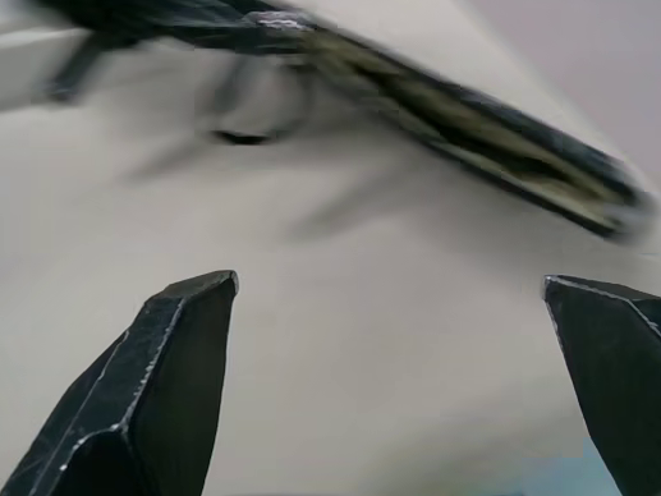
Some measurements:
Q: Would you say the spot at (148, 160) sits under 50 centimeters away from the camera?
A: Yes.
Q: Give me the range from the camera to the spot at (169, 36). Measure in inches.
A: 9 inches.
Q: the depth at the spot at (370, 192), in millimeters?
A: 259 millimeters.
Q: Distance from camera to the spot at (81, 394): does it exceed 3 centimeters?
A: Yes.
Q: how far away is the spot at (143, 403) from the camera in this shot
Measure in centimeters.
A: 6 centimeters.
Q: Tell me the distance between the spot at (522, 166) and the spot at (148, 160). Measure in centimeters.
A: 18 centimeters.
